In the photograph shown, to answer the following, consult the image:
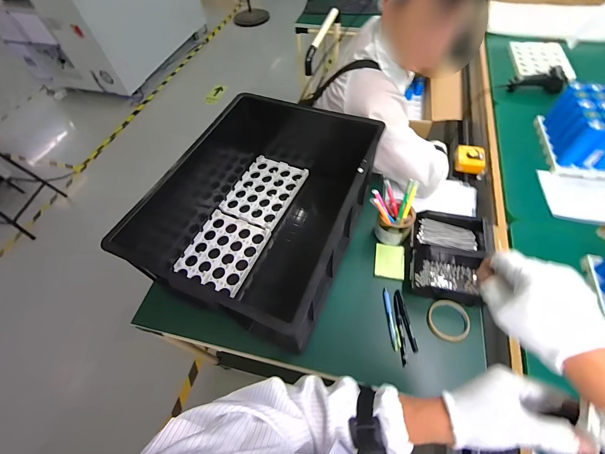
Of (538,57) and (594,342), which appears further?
(538,57)

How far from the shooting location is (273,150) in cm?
96.3

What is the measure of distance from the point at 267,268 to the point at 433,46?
0.675 m

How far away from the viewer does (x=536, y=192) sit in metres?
0.797

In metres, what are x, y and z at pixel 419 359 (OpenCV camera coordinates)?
(0.250, 0.283, 0.614)

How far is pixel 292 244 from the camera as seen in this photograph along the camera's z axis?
82.0 cm

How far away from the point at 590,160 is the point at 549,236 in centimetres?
27.7

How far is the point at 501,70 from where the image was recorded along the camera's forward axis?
1.100 m

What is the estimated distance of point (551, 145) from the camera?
0.850 meters

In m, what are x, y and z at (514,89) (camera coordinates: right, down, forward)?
(0.768, -0.499, 1.039)

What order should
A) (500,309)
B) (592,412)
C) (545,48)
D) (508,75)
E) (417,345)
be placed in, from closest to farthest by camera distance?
(592,412) → (500,309) → (417,345) → (508,75) → (545,48)

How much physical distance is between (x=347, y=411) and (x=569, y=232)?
0.730 meters

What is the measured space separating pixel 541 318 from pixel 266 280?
1.929 ft

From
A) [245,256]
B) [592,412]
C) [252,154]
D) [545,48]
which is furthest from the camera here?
[545,48]

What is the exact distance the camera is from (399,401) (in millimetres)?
328

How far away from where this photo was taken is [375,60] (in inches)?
29.85

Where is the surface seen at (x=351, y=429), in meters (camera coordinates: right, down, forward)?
(0.057, 0.236, 0.335)

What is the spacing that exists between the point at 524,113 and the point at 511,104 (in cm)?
5.3

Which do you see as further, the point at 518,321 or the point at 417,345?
the point at 417,345

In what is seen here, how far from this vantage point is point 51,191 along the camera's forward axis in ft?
7.070

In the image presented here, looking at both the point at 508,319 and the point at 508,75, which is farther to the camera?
the point at 508,75

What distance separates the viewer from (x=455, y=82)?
126.9cm

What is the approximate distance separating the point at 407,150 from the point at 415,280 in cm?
34.7
